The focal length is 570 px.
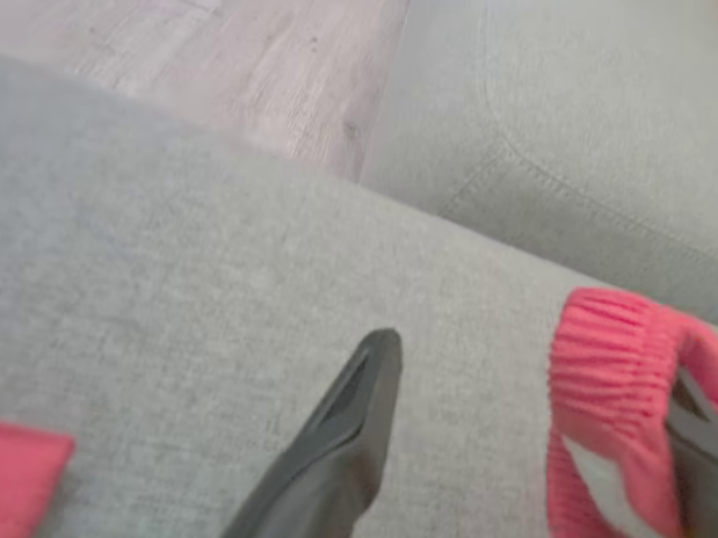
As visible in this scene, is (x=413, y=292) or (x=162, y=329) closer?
(x=162, y=329)

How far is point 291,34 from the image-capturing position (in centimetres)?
98.4

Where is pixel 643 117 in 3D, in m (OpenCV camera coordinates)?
(0.225, -0.124, 0.424)

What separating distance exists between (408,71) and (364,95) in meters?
0.41

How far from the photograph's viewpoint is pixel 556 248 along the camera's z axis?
378 mm

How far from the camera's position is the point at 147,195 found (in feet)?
0.64

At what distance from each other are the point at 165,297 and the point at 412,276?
0.264 feet

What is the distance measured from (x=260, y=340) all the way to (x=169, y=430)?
0.03 m

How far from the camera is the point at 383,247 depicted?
21.6 centimetres

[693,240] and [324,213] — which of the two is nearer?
[324,213]

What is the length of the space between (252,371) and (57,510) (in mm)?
51

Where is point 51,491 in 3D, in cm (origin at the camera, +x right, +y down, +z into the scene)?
(-5.7, 4.2, 12.0)

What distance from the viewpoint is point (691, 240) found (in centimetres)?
38.5

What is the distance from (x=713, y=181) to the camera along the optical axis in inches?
16.23

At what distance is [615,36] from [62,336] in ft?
1.72

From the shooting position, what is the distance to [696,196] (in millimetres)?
396

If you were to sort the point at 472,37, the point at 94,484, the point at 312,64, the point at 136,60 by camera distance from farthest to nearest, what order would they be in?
the point at 312,64
the point at 136,60
the point at 472,37
the point at 94,484

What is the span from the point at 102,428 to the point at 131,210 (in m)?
0.07

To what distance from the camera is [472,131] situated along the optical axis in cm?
39.9

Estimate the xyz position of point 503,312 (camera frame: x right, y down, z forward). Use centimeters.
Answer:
(5.5, 1.7, 21.2)

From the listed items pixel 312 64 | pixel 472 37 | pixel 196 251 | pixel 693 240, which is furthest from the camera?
pixel 312 64

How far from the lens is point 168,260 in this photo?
177mm

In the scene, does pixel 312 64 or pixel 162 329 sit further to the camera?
pixel 312 64
